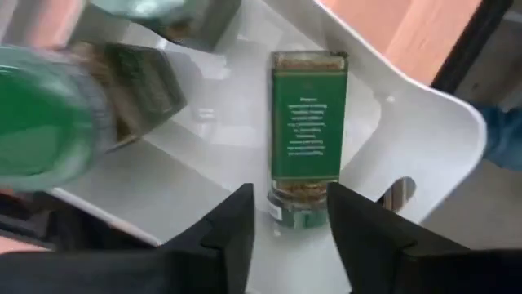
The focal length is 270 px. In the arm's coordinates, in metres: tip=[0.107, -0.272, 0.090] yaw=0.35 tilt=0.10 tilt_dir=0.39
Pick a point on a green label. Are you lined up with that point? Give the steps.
Green label: at (303, 130)
Where the gripper would land: (270, 150)
Offset right in the image ≈ 0.018 m
Offset up in the image ≈ 0.012 m
Image right, in the arm's axes = (cos(yaw), sin(yaw)) = (cos(0.35), sin(0.35)) = (0.939, 0.343)
Image up, in the arm's axes = (-sin(yaw), cos(yaw)) = (-0.343, 0.939)
Move = offset right * image right + offset up * image up = 0.018 * (0.939, 0.343) + 0.012 * (-0.343, 0.939) = (0.013, 0.017) m
New position = tip + move = (0.107, -0.272) + (0.013, 0.017) = (0.120, -0.255) m
Distance to move = sqrt(0.013^2 + 0.017^2) = 0.021 m
Lined up (within 0.02 m)? 0.021 >= 0.02, so no
